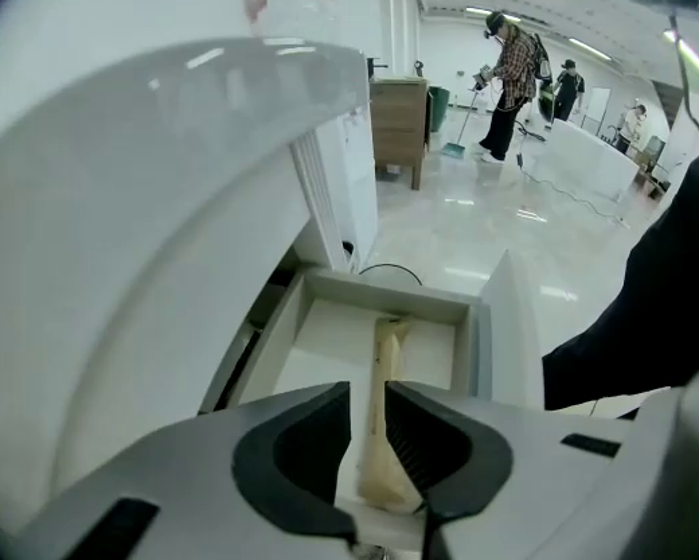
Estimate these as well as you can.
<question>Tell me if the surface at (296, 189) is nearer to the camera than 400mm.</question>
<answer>yes</answer>
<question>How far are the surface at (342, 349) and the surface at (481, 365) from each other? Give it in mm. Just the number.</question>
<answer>166</answer>
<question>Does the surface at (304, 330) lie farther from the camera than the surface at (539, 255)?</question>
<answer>no</answer>
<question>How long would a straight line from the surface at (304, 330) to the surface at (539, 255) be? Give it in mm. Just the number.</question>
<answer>1438</answer>
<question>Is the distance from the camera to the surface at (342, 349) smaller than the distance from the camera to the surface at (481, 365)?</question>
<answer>no</answer>
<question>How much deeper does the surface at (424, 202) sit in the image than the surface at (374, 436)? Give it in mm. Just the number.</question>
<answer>1172</answer>
